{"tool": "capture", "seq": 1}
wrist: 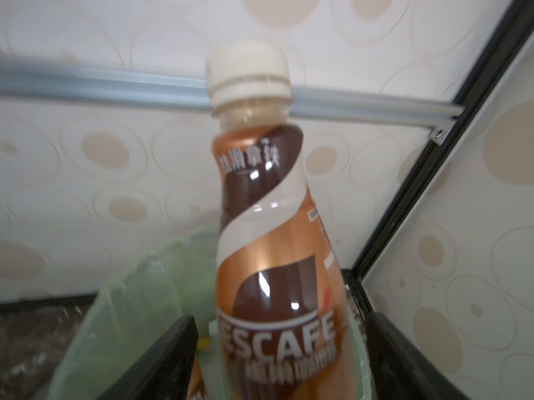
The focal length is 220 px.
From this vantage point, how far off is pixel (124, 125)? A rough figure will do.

0.32m

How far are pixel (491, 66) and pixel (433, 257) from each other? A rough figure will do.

0.31m

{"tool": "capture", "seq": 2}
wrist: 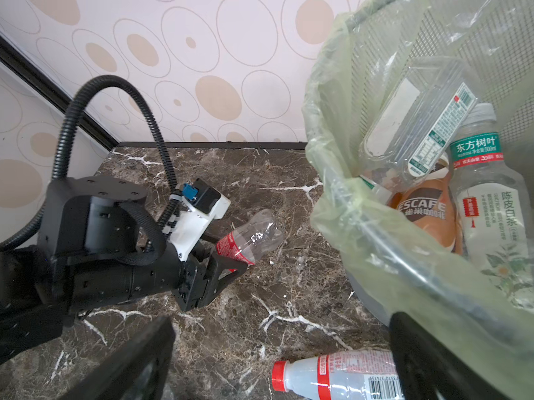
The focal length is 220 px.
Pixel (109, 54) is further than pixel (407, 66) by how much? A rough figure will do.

0.28m

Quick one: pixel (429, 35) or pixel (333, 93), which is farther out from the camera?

Pixel (429, 35)

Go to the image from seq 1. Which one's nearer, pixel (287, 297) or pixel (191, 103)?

Pixel (287, 297)

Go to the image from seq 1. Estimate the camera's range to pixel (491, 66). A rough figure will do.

0.30m

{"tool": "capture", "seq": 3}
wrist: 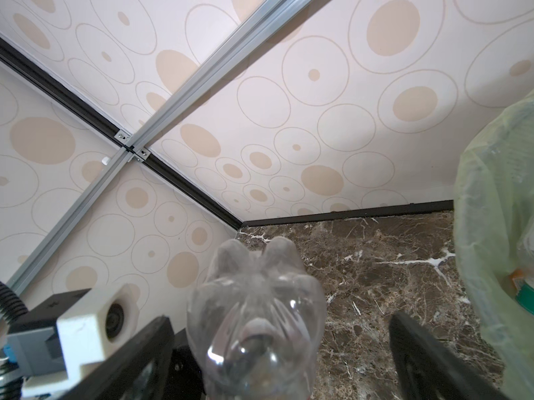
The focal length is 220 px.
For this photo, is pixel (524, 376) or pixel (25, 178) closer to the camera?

Pixel (524, 376)

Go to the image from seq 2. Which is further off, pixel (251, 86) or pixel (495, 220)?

Pixel (251, 86)

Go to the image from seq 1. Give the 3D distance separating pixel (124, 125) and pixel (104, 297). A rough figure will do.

0.21m

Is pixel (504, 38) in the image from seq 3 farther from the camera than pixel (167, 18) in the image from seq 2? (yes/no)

No

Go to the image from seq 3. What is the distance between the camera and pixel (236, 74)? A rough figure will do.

0.38m

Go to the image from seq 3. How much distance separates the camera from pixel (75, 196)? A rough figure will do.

0.58m

